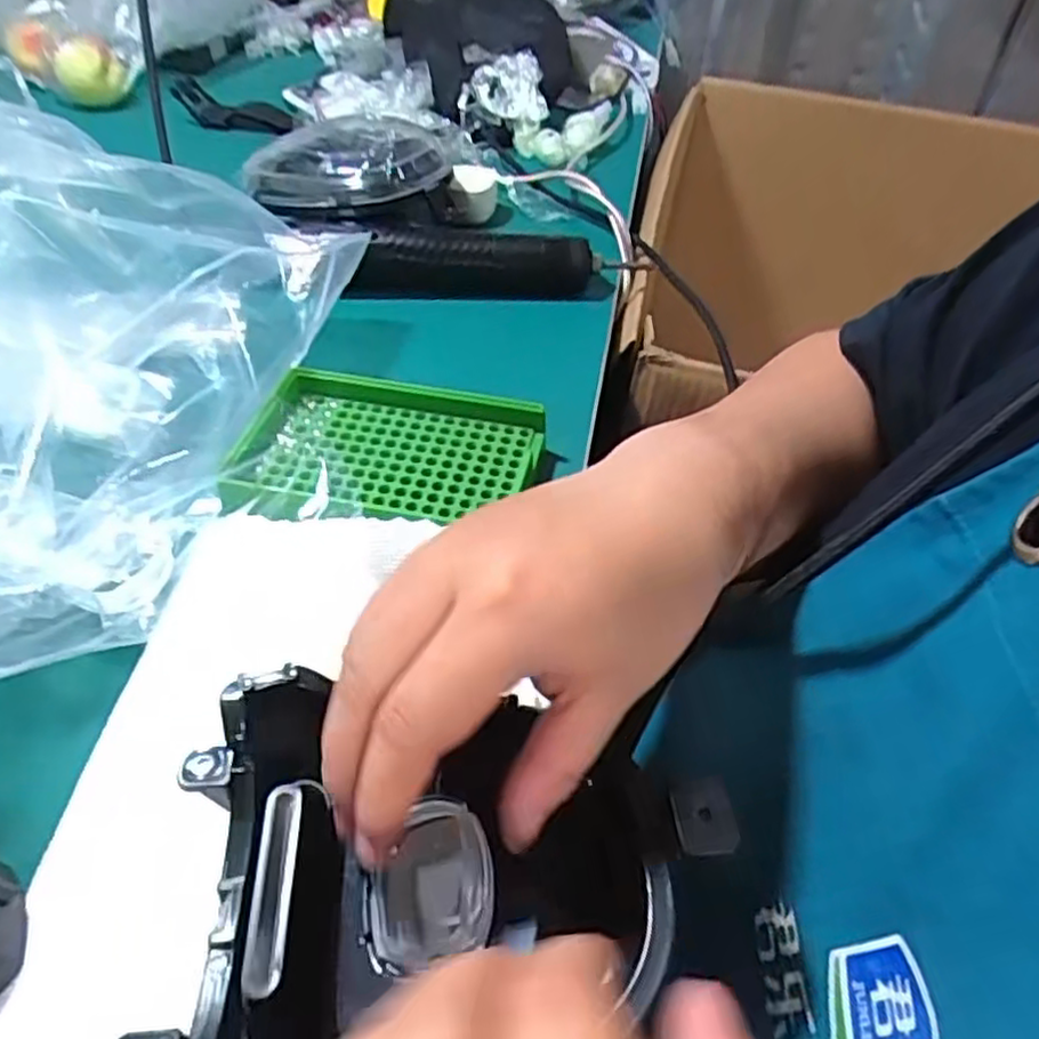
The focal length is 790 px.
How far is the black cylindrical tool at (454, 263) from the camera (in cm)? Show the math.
Opposite edges: (360, 261), (593, 266)
Actual size parallel to the image plane ≈ 14.8 cm
Size in pixels = √((593 - 360)² + (266 - 261)²) = 233 px
Distance = focal length × actual size / size in pixels = 790 × 14.8 / 233 = 50.2 cm
